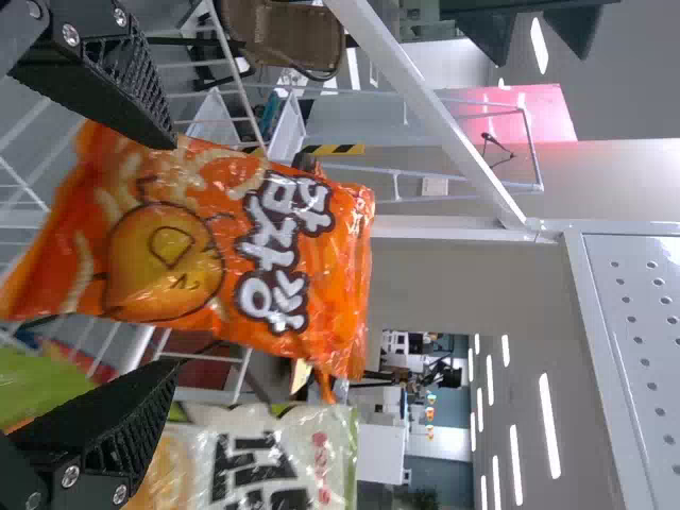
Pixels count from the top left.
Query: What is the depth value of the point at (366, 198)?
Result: Around 35.9cm.
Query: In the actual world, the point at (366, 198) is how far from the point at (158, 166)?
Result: Around 16.4cm.
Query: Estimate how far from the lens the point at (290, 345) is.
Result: Around 29.6cm.
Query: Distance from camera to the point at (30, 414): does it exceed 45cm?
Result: No.
